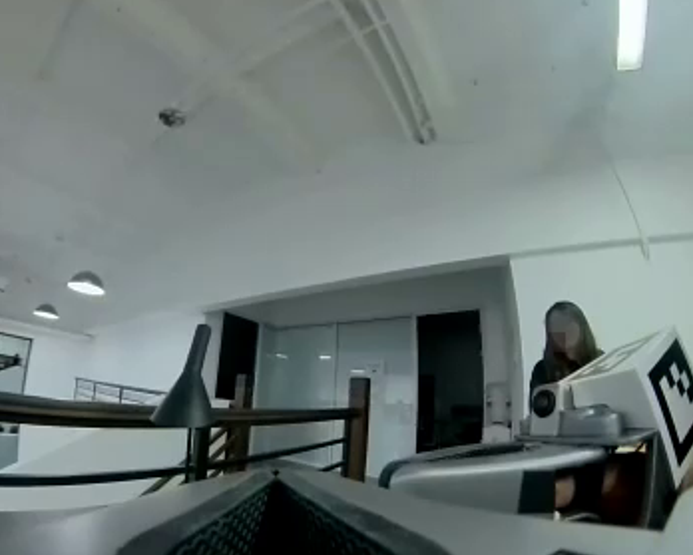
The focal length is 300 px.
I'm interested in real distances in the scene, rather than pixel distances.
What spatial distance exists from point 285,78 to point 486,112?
1.839 metres

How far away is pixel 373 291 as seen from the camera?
4.658 meters

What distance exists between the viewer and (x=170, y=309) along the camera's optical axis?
390.8 centimetres

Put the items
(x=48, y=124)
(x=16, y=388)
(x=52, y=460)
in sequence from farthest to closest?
(x=16, y=388) → (x=48, y=124) → (x=52, y=460)

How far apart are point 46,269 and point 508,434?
27.378ft

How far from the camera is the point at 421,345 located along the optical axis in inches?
173.82

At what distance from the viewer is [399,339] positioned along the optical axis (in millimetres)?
4571

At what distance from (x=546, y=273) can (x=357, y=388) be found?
177.5 centimetres

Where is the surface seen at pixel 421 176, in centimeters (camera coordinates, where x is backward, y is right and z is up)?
(-290.8, 72.2, 96.9)

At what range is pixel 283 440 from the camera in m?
4.693

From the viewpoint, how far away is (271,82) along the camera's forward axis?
2492 millimetres

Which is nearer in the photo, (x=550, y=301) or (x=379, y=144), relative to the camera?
(x=550, y=301)

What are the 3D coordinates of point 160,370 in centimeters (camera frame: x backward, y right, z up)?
(-407.4, -298.0, -147.4)

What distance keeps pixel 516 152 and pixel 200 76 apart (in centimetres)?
280.4

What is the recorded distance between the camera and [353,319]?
4966 millimetres

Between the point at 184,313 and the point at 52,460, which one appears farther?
the point at 184,313

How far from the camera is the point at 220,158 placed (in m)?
3.243

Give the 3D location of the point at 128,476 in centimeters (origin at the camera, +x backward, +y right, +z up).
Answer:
(-69.2, -70.8, -66.0)

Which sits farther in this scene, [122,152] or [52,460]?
[122,152]

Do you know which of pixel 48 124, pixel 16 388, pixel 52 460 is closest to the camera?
pixel 52 460

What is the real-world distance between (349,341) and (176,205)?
342.0 centimetres

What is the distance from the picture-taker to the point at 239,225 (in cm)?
374.1

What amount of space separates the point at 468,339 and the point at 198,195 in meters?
4.242
